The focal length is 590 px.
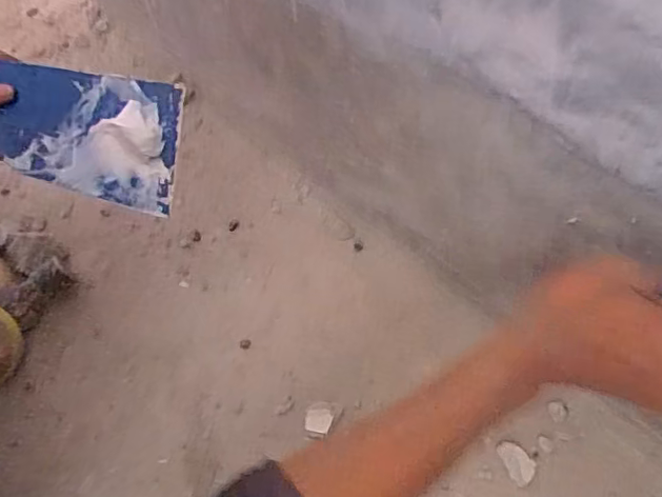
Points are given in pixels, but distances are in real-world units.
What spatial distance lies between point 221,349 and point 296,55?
0.286m

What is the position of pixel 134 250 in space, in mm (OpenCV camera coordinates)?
(-211, 2, 645)

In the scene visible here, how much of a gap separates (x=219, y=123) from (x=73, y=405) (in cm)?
35.3

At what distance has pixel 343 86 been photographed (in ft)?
1.603

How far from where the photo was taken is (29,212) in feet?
2.203

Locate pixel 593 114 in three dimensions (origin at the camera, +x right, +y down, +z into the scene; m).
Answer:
(0.146, -0.075, 0.323)

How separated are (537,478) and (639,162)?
0.309m

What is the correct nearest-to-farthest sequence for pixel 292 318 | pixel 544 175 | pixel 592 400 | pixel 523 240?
pixel 544 175, pixel 523 240, pixel 592 400, pixel 292 318

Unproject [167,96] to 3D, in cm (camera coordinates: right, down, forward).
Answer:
(-13.1, -12.2, 47.9)

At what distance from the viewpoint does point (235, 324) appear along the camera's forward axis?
0.597 meters

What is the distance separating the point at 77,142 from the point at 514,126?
332 mm

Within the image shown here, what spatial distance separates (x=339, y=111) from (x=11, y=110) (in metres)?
0.260

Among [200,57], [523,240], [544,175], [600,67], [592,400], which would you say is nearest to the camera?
[600,67]

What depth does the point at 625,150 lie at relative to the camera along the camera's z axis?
323mm

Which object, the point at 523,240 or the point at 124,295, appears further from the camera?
the point at 124,295

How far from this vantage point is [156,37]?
2.384ft

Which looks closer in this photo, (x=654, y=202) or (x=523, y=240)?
(x=654, y=202)

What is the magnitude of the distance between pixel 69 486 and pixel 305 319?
0.832 ft

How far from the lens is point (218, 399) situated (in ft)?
1.852

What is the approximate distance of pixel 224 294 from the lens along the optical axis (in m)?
0.617

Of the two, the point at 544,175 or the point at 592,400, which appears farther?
the point at 592,400

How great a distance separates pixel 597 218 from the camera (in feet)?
1.211

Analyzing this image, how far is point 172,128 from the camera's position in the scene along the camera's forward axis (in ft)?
1.584
